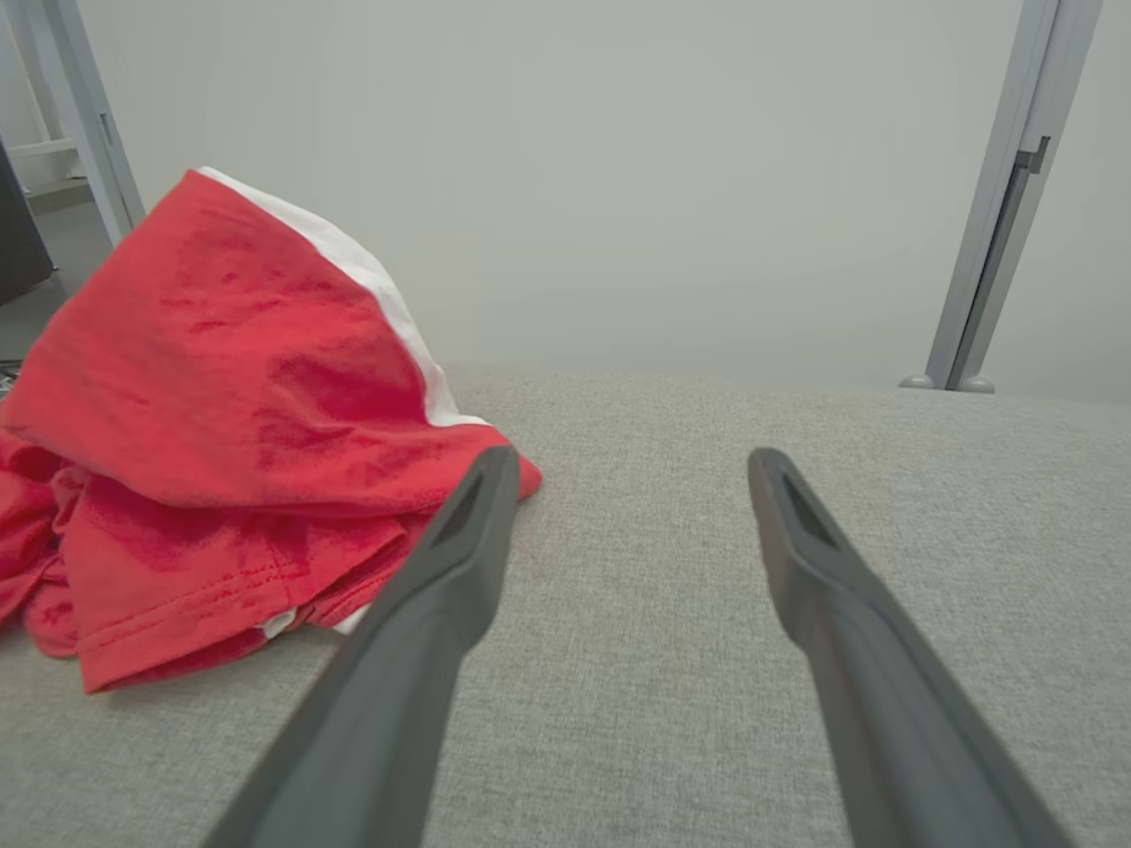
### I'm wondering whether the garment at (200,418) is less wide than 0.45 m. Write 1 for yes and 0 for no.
1

